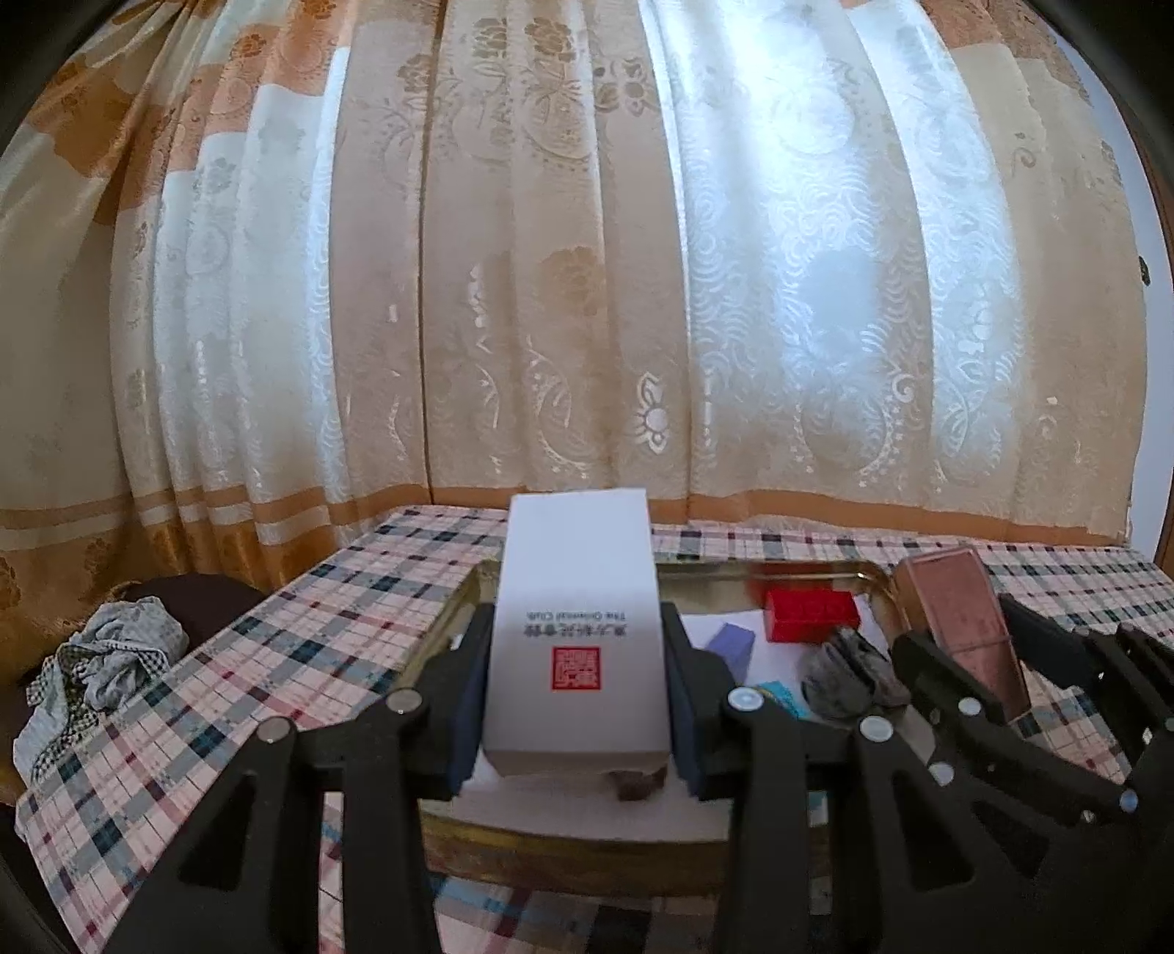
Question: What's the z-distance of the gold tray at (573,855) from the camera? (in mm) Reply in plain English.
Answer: Judging by eye, the gold tray at (573,855) is 111 millimeters from the camera.

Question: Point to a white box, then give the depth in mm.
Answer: (577,631), 101 millimeters

